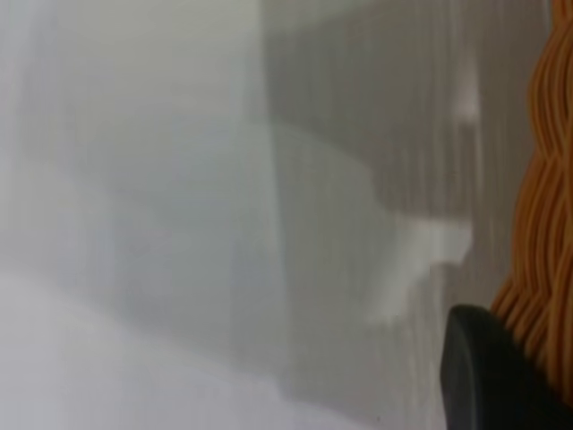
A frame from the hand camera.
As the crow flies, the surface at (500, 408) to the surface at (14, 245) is 8.1 in.
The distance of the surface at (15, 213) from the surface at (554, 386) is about 8.2 in.
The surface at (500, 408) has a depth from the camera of 3.4 in.
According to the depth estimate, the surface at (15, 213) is 9.0 in from the camera.
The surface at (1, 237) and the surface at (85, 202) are 1.8 in apart.
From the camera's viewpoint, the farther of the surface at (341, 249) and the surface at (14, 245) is the surface at (14, 245).
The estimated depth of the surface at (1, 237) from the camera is 9.1 in.
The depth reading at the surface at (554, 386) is 3.8 in.
